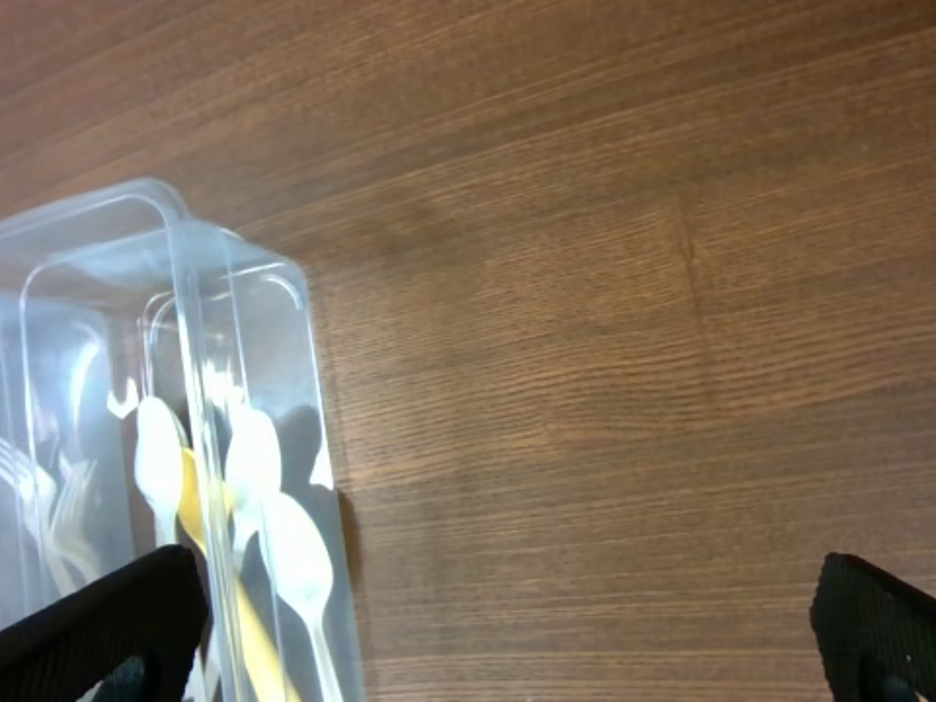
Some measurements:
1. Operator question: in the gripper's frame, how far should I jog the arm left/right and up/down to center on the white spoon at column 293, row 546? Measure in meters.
Left: 0.105 meters, then down: 0.144 meters.
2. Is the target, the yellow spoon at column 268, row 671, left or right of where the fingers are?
Left.
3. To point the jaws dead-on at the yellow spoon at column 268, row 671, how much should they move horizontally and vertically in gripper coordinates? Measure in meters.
Left: 0.120 meters, then down: 0.204 meters.
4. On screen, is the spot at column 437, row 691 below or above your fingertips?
Below.
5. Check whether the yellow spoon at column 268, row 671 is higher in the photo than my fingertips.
No.
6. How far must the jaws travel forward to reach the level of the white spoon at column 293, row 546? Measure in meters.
About 0.166 meters.
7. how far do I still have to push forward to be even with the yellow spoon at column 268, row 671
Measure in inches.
About 5.7 inches.
